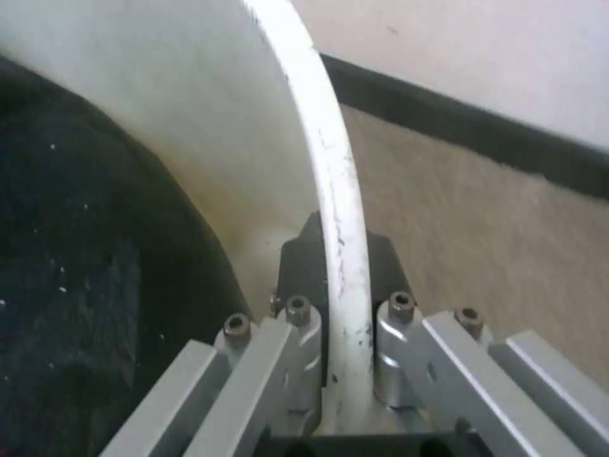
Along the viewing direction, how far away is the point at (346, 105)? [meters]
Its depth is about 0.408 m.

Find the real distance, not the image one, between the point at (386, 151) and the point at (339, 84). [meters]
Approximately 0.091 m.

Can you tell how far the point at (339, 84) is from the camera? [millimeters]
The depth is 403 mm.

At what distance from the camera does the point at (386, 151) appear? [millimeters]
I'd say 388 mm.

